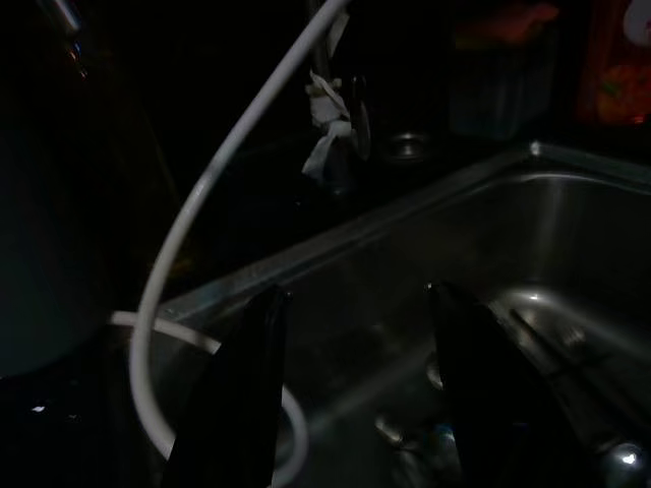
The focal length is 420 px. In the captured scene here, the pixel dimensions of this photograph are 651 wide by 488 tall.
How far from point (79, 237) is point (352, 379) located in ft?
1.034

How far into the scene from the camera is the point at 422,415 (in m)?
0.449

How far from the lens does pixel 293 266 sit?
0.391 metres

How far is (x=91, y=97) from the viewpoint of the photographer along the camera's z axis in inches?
11.08

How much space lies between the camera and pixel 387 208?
1.408 ft

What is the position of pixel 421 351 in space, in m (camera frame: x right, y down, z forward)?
(0.112, 0.141, 0.504)

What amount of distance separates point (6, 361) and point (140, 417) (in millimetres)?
124

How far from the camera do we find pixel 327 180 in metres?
0.446

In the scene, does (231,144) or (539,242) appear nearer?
(231,144)

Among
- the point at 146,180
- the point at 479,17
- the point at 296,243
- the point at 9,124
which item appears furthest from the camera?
the point at 479,17

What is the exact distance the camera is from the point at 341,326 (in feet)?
1.421

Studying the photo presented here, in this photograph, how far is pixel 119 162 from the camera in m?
0.302

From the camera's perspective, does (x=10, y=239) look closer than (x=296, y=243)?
Yes

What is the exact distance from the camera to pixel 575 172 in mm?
471

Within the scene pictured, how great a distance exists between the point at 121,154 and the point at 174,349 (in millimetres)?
152

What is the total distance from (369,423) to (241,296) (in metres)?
0.208

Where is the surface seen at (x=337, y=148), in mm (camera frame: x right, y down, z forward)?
(7, -87, 415)

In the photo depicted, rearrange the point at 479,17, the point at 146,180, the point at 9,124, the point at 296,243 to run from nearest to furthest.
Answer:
1. the point at 9,124
2. the point at 146,180
3. the point at 296,243
4. the point at 479,17

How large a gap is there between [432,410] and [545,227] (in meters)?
0.255

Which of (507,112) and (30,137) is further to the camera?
(507,112)

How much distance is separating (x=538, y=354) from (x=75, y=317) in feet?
1.572

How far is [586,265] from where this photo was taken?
0.490m

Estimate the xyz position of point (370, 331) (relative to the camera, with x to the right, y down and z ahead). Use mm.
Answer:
(45, 107, 459)
